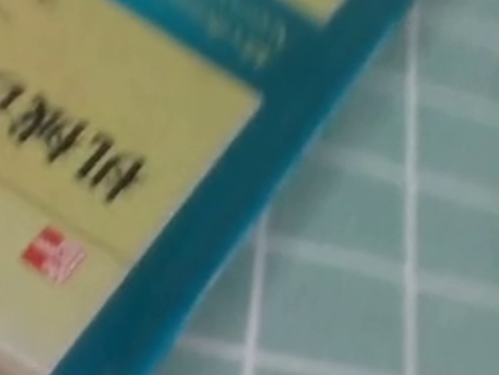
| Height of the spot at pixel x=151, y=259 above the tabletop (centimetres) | 2.3 |
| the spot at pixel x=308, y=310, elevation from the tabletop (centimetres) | 0.0 |
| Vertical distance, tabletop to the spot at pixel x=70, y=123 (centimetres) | 2.4 |
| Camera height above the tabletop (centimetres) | 29.8 |
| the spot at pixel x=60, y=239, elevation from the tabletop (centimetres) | 2.3 |
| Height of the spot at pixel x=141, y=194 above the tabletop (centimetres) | 2.3 |
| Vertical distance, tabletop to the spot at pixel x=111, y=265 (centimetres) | 2.3 |
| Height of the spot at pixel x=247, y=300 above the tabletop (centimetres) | 0.0 |
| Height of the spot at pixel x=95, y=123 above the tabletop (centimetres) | 2.4 |
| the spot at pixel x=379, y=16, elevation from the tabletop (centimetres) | 2.2 |
